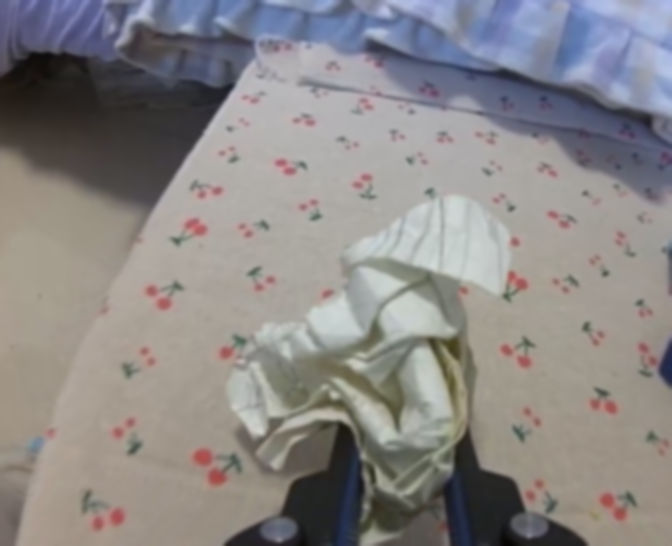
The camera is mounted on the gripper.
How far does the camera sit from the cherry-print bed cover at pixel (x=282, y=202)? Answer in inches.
~9.2 in
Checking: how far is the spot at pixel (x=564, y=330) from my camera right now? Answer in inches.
~7.8 in
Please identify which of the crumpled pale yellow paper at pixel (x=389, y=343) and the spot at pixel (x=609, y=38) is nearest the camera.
The crumpled pale yellow paper at pixel (x=389, y=343)
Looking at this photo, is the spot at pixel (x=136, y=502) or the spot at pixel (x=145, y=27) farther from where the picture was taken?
The spot at pixel (x=145, y=27)
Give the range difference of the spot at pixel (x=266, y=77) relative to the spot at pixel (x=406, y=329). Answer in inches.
~8.0 in
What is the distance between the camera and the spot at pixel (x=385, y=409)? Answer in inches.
~4.1 in
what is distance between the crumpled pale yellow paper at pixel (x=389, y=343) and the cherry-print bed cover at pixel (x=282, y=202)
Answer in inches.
~5.6 in
